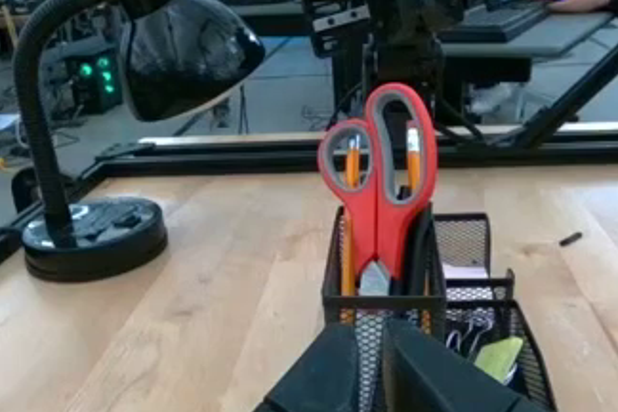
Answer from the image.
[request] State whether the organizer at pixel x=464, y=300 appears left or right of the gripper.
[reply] Right
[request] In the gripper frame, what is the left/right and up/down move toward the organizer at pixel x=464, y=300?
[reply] Right by 3.2 in and down by 4.2 in
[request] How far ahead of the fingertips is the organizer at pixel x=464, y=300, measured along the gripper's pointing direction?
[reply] 9.1 in
